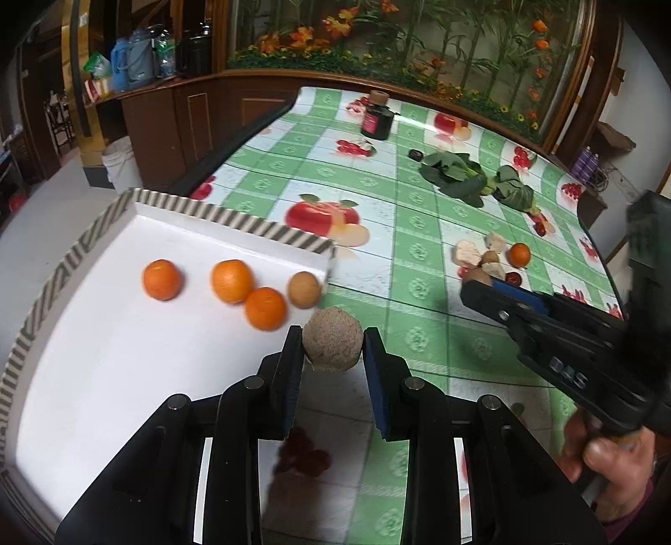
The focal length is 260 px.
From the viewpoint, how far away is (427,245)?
273 mm

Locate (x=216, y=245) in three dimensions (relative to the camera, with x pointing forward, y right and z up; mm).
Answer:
(221, -107, 27)

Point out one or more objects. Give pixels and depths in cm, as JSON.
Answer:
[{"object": "rough brown round fruit", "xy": [333, 344], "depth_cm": 10.8}, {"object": "tan fruit", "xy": [303, 289], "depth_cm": 18.8}, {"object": "white tray", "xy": [125, 335], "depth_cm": 14.9}]

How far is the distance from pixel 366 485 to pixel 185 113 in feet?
4.979

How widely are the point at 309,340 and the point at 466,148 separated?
0.571 metres

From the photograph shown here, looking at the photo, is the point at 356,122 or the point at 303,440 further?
the point at 356,122

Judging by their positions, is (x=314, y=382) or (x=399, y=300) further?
(x=399, y=300)

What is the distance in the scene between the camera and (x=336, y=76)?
0.928 metres

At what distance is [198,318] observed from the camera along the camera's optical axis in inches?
6.93

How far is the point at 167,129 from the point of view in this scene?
101.7cm

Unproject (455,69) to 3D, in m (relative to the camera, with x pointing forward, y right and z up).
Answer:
(0.861, 0.602, 1.005)

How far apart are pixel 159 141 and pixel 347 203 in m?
1.420

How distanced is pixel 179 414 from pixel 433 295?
0.225m

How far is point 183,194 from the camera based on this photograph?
259 mm

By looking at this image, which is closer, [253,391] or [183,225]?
[253,391]

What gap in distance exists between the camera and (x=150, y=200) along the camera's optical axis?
203mm

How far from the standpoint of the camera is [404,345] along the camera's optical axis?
0.649ft

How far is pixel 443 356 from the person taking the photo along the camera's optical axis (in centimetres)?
19.6
